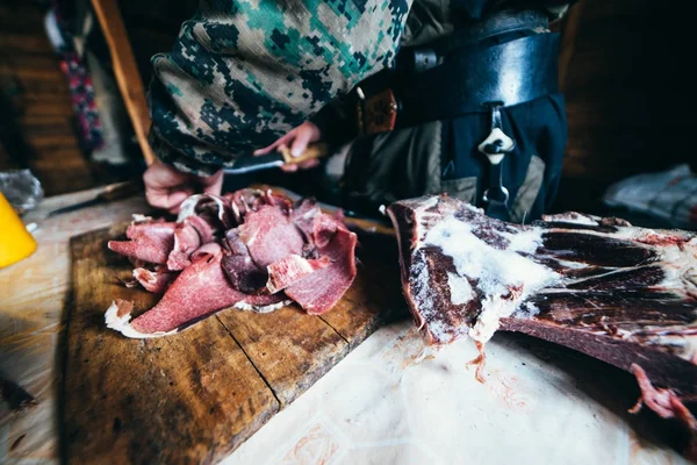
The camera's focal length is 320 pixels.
Question: what depth is the belt buckle seen at (376, 112) at
Answer: approx. 56.6 cm

Question: At what distance from the camera does the spot at (508, 112) appear?
Answer: approx. 44.4 cm

Question: Given the spot at (627, 340) and the dark pants seen at (464, 162), return the one farther from the camera.
Answer: the dark pants seen at (464, 162)

